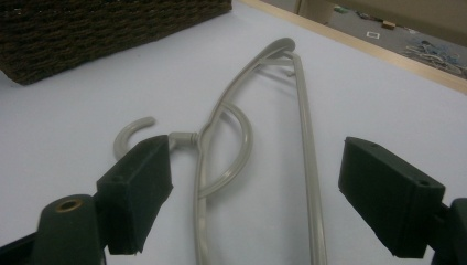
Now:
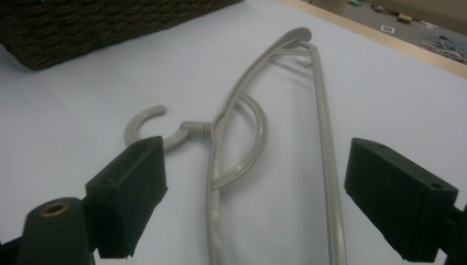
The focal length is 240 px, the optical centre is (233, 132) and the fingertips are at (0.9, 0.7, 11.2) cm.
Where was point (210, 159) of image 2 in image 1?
[198, 168]
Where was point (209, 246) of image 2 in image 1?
[196, 252]
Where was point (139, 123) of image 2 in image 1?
[127, 135]
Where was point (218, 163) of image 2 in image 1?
[205, 172]
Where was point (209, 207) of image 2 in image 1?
[196, 215]
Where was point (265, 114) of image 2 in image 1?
[250, 122]
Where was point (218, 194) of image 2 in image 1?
[205, 203]
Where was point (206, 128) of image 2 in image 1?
[193, 138]
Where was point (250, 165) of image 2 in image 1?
[236, 172]
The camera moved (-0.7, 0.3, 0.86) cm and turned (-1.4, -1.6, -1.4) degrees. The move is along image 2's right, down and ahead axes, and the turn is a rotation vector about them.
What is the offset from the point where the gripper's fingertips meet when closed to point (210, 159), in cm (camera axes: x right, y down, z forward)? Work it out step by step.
In image 1: (198, 168)
Lens distortion: small
Without the rotation = (198, 168) rotated by (1.4, 1.6, 1.4) degrees = (204, 161)
Parallax in x = 204 − 210 = -6 px, too small to triangulate
Depth ≈ 20.0 cm
Right of the camera = (x − centre x) × depth ÷ focal length = (210 − 233) × 20.0 ÷ 240 = -1.9 cm
Down from the camera = (y − centre y) × depth ÷ focal length = (159 − 132) × 20.0 ÷ 240 = 2.2 cm
From the fingertips = (right, down, depth) − fingertips = (-1.9, 2.2, 20.0) − (0.9, 0.7, 11.2) = (-2.8, 1.5, 8.8) cm
Between the fingers? no
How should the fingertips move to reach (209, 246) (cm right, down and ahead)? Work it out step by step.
In image 1: (196, 252)
Lens distortion: small
Without the rotation = (196, 252) rotated by (1.4, 1.6, 1.4) degrees = (200, 243)
Parallax in x = 200 − 209 = -9 px, too small to triangulate
Depth ≈ 16.6 cm
Right of the camera = (x − centre x) × depth ÷ focal length = (209 − 233) × 16.6 ÷ 240 = -1.7 cm
Down from the camera = (y − centre y) × depth ÷ focal length = (246 − 132) × 16.6 ÷ 240 = 7.9 cm
From the fingertips = (right, down, depth) − fingertips = (-1.7, 7.9, 16.6) − (0.9, 0.7, 11.2) = (-2.6, 7.2, 5.4) cm
Between the fingers? no
